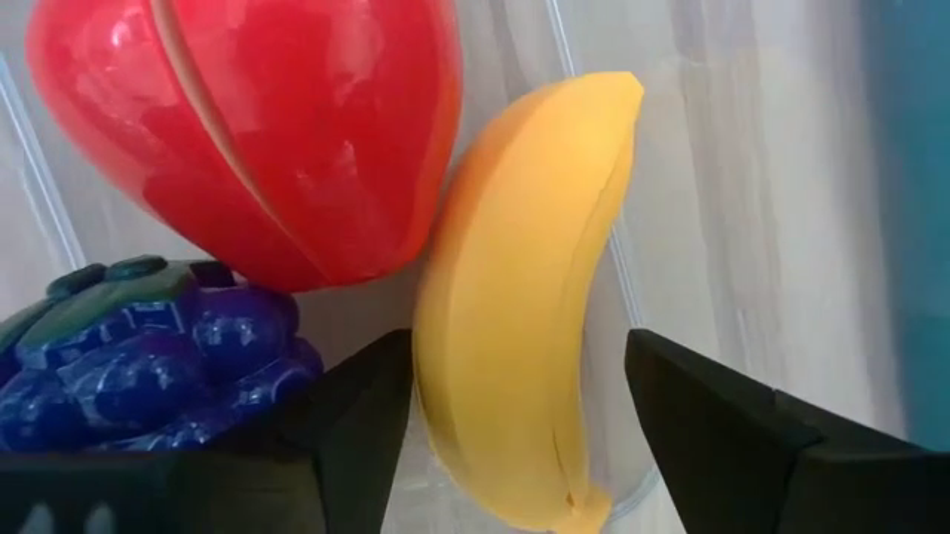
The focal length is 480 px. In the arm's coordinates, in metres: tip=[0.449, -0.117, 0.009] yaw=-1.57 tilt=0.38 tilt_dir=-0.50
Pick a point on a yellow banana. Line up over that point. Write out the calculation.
Yellow banana: pixel (520, 327)
Where the gripper would land: (523, 355)
Offset right in the picture ≈ -0.006 m
Offset up in the picture ≈ 0.009 m
Picture right, in the arm's axes = (cos(yaw), sin(yaw)) = (cos(-1.57), sin(-1.57)) = (0.001, -1.000)
Picture up, in the arm's axes = (-sin(yaw), cos(yaw)) = (1.000, 0.001)
Move = offset right · picture right + offset up · picture up = -0.006 · (0.001, -1.000) + 0.009 · (1.000, 0.001) = (0.009, 0.006) m
Target = tip + move = (0.449, -0.117) + (0.009, 0.006) = (0.458, -0.111) m
Distance to move = √(0.009² + 0.006²) = 0.011 m
Lined up already (within 0.02 m)? 0.011 < 0.02, so yes
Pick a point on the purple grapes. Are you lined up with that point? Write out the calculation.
Purple grapes: pixel (150, 364)
Where the gripper would land: (523, 355)
Offset right in the picture ≈ -0.061 m
Offset up in the picture ≈ 0.007 m
Picture right, in the arm's axes = (cos(yaw), sin(yaw)) = (cos(-1.57), sin(-1.57)) = (0.001, -1.000)
Picture up, in the arm's axes = (-sin(yaw), cos(yaw)) = (1.000, 0.001)
Move = offset right · picture right + offset up · picture up = -0.061 · (0.001, -1.000) + 0.007 · (1.000, 0.001) = (0.007, 0.061) m
Target = tip + move = (0.449, -0.117) + (0.007, 0.061) = (0.456, -0.056) m
Distance to move = √(0.007² + 0.061²) = 0.061 m
Lined up (within 0.02 m)? 0.061 ≥ 0.02, so no
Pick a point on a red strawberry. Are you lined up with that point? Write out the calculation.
Red strawberry: pixel (254, 135)
Where the gripper would land: (523, 355)
Offset right in the picture ≈ -0.047 m
Offset up in the picture ≈ 0.037 m
Picture right, in the arm's axes = (cos(yaw), sin(yaw)) = (cos(-1.57), sin(-1.57)) = (0.001, -1.000)
Picture up, in the arm's axes = (-sin(yaw), cos(yaw)) = (1.000, 0.001)
Move = offset right · picture right + offset up · picture up = -0.047 · (0.001, -1.000) + 0.037 · (1.000, 0.001) = (0.037, 0.047) m
Target = tip + move = (0.449, -0.117) + (0.037, 0.047) = (0.486, -0.070) m
Distance to move = √(0.037² + 0.047²) = 0.060 m
Lined up (within 0.02 m)? 0.060 ≥ 0.02, so no
